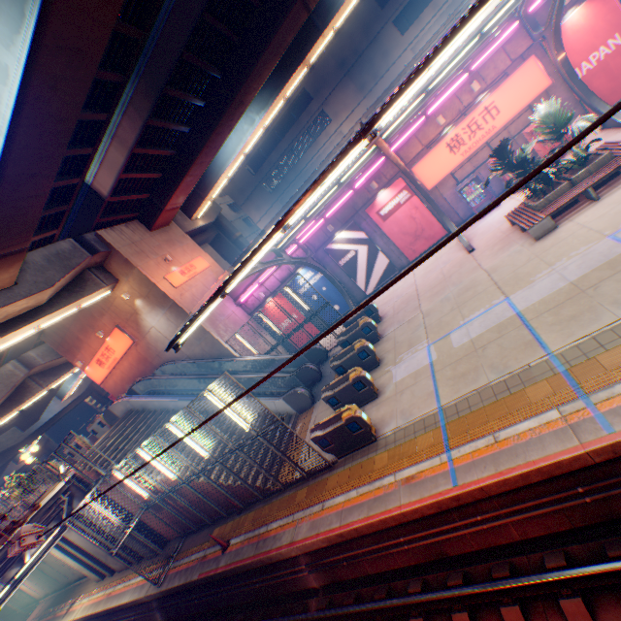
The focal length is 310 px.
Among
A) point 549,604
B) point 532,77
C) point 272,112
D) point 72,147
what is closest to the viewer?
point 549,604

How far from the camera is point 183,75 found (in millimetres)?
15102

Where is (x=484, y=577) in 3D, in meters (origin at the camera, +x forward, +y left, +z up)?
(6.28, -3.52, -5.41)

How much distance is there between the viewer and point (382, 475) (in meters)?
8.56

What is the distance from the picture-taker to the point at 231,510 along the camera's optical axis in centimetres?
1338

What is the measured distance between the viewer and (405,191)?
17766 millimetres

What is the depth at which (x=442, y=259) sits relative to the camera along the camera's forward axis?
16594mm

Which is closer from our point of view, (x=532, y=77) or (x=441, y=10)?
(x=532, y=77)

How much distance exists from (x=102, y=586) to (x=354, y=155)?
1071 inches

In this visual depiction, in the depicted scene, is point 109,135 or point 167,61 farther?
point 109,135

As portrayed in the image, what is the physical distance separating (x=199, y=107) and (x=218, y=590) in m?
22.9

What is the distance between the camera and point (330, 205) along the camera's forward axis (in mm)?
18953

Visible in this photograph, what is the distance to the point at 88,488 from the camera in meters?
15.2

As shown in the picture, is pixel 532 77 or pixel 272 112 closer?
pixel 532 77

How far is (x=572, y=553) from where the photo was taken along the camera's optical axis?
18.3ft

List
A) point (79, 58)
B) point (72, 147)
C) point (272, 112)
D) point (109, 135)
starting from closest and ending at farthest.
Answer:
point (79, 58) → point (72, 147) → point (109, 135) → point (272, 112)

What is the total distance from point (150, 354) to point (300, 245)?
13453 mm

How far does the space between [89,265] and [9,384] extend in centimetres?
1298

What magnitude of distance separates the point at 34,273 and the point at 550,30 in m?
24.8

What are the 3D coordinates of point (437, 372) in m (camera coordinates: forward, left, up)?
(10.06, -4.10, -2.00)

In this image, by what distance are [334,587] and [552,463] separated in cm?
705

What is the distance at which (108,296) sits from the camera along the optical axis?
2089 centimetres

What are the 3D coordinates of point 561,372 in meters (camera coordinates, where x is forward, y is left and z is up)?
(6.89, -5.56, -1.37)
